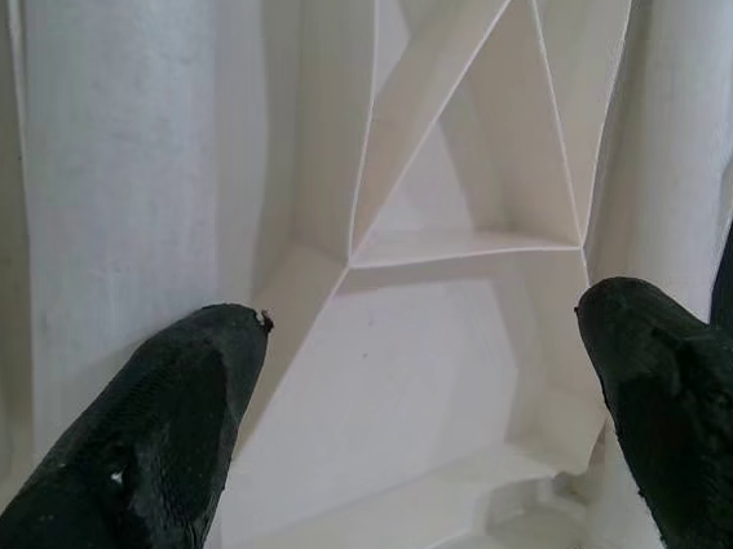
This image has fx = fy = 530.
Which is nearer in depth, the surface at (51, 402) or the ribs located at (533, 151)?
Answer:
the surface at (51, 402)
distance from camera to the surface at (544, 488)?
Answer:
22.1 centimetres
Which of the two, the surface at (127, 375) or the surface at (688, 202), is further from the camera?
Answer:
the surface at (688, 202)
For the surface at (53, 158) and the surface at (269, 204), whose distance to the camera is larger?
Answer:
the surface at (269, 204)
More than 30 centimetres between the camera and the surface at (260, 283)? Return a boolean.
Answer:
false
